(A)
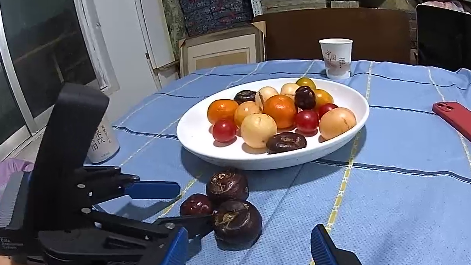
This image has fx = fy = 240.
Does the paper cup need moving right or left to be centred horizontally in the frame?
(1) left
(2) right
(1)
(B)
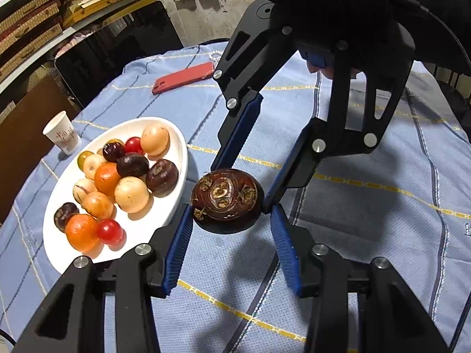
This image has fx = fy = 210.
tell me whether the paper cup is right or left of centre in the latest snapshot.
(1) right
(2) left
(2)
